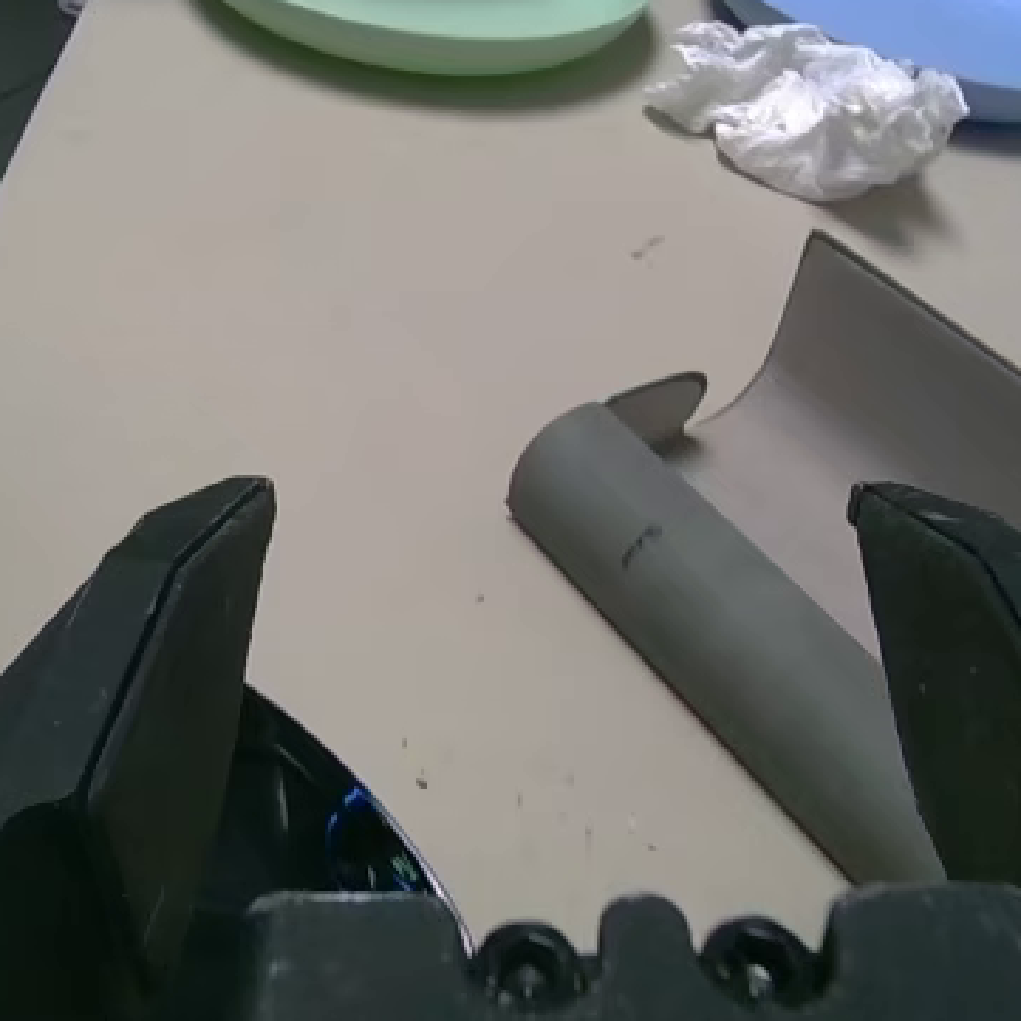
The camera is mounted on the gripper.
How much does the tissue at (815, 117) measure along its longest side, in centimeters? 9.0 centimeters
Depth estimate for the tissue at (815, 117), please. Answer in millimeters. 365 millimeters
